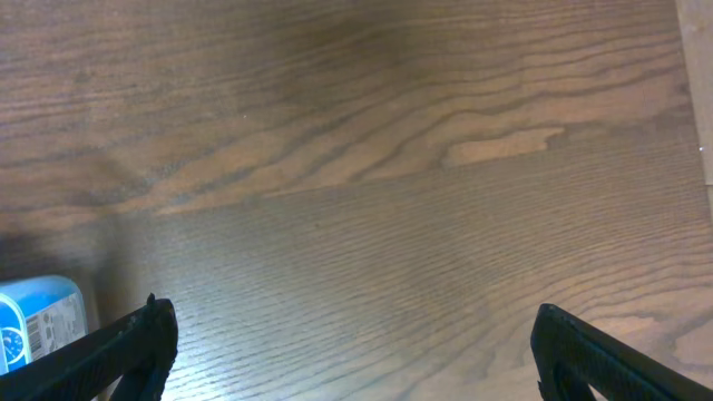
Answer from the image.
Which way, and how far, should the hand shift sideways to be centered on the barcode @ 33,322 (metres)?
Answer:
0.174 metres to the left
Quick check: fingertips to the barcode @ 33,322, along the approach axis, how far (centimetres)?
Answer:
7.6 centimetres
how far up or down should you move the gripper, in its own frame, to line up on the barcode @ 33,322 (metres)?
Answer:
0.071 metres down
